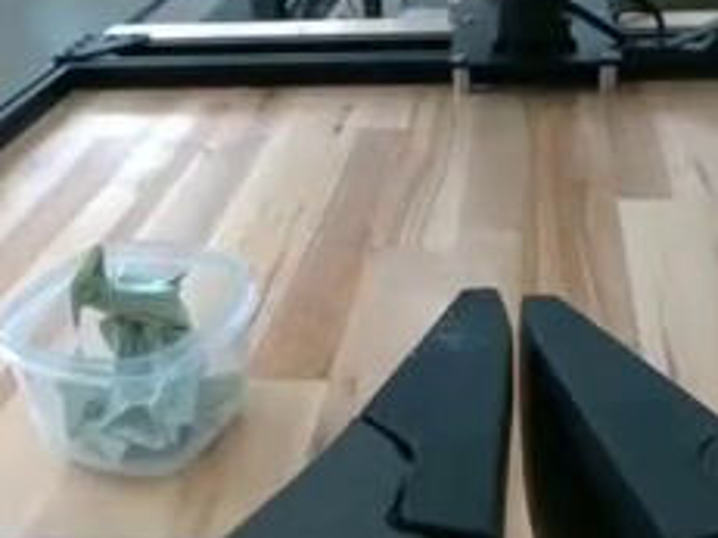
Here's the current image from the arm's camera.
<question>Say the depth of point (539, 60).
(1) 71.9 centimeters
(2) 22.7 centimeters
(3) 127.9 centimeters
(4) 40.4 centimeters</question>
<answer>(1) 71.9 centimeters</answer>
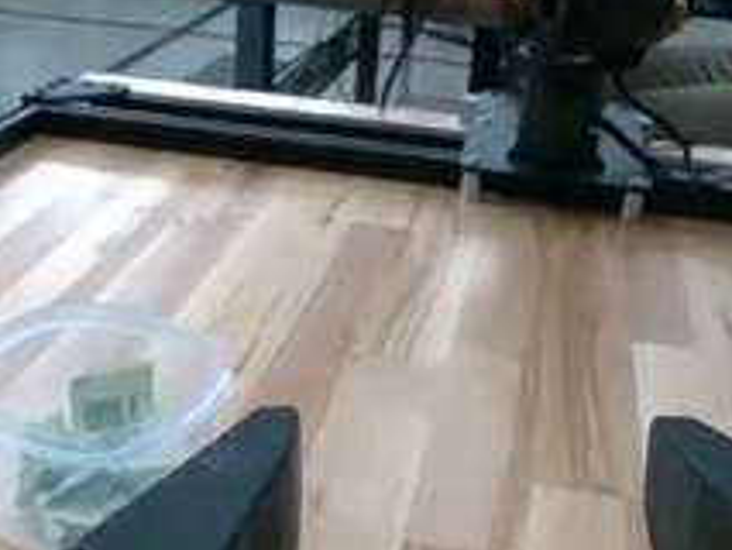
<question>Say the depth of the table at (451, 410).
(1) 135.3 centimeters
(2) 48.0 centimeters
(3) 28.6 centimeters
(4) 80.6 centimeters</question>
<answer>(2) 48.0 centimeters</answer>
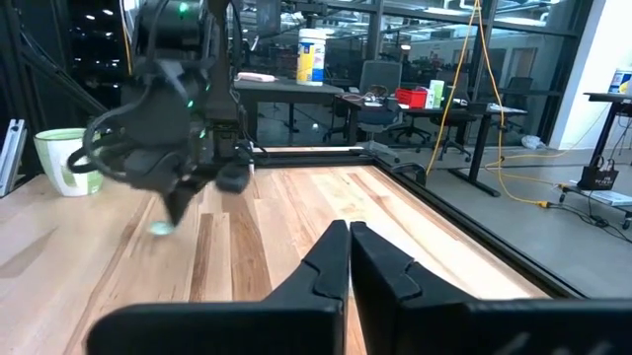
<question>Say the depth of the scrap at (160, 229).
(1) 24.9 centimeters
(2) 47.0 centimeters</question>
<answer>(2) 47.0 centimeters</answer>
